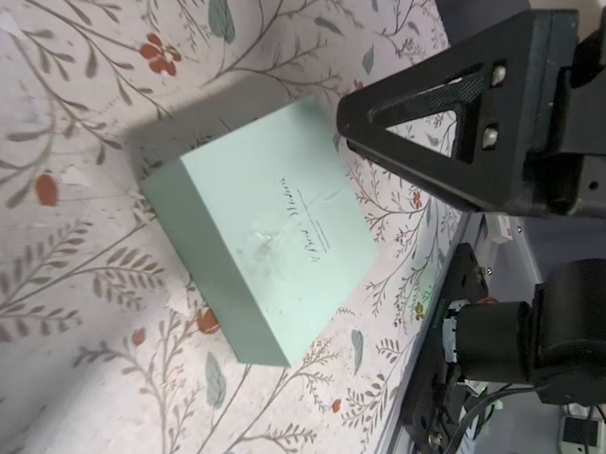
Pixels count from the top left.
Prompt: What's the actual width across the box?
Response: 4 inches

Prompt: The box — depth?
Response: 6 inches

